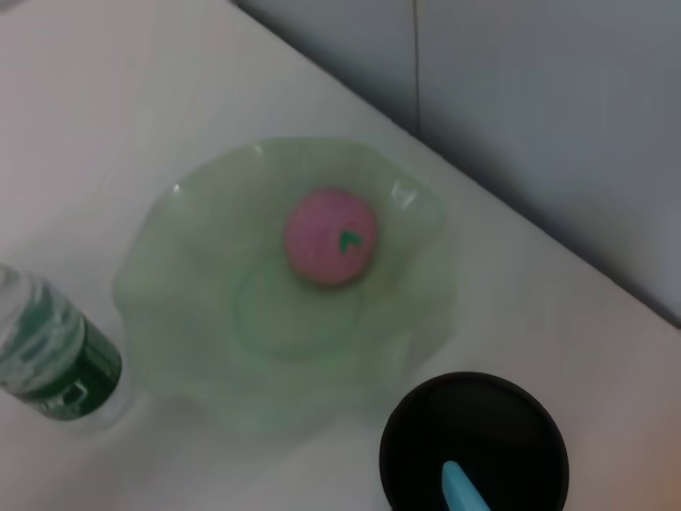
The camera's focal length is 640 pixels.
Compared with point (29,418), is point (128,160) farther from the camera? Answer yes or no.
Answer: Yes.
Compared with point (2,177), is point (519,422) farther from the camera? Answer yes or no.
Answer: No.
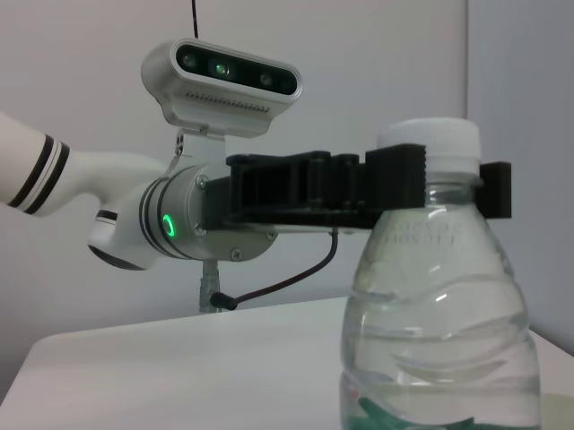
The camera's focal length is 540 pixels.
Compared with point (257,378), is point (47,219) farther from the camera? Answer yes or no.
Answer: Yes.
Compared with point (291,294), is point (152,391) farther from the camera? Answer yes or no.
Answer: No.
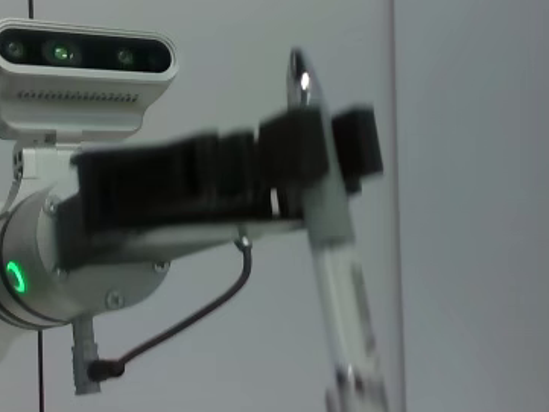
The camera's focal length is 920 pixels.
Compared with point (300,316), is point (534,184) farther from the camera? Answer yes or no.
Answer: No.
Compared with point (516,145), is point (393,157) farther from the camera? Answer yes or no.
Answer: Yes.
